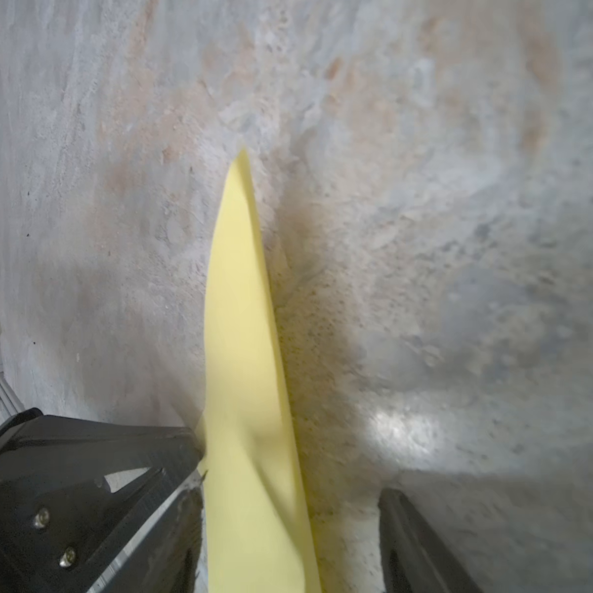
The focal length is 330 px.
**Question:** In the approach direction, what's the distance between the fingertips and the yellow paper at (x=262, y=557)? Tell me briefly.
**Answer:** Estimated 16 mm.

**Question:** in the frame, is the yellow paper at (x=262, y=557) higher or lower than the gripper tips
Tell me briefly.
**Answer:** The yellow paper at (x=262, y=557) is lower in the frame.

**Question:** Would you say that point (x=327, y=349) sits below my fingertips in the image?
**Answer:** No.

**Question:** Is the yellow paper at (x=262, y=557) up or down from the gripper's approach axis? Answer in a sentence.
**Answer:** Go down.

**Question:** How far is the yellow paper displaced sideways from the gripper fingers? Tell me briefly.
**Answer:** Around 11 mm left.

